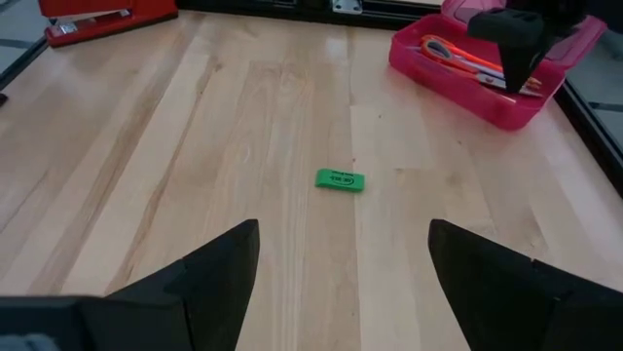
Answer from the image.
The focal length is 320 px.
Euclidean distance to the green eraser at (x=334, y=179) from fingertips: 21 cm
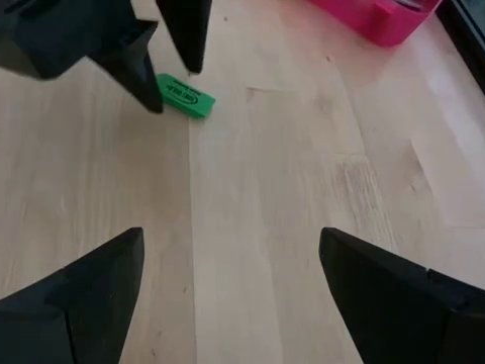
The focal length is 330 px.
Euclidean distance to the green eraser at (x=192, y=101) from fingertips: 15 cm
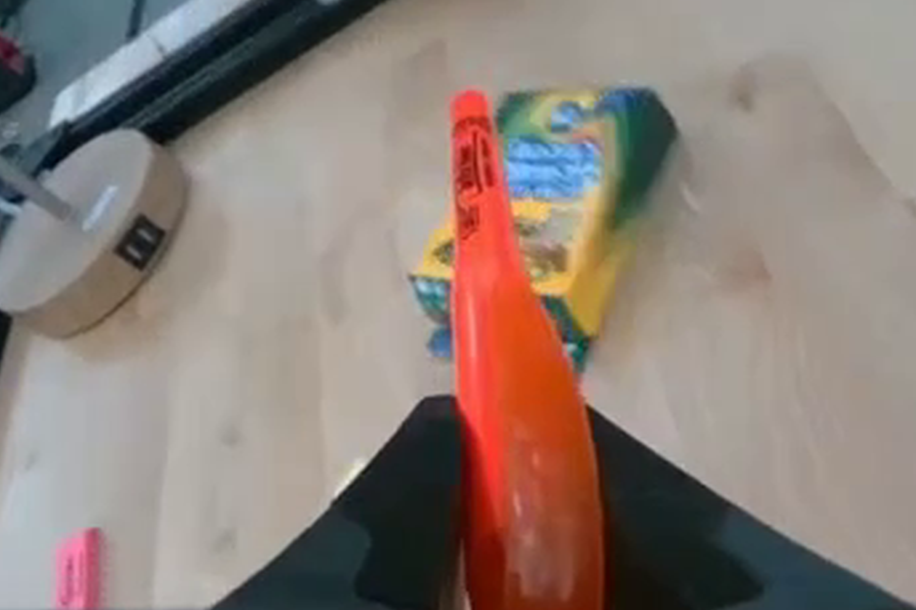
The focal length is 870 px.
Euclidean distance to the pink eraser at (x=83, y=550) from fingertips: 35 cm
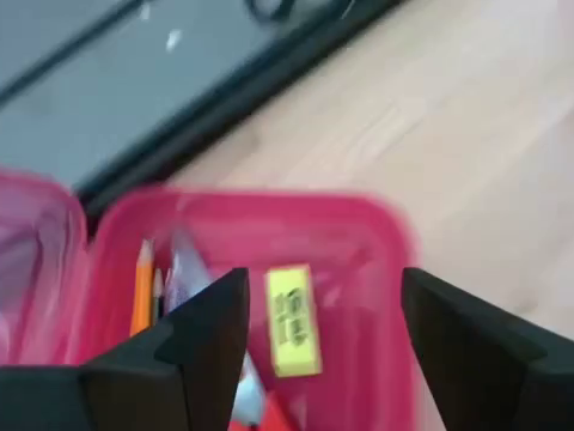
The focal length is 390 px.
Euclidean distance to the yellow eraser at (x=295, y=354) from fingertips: 8 cm
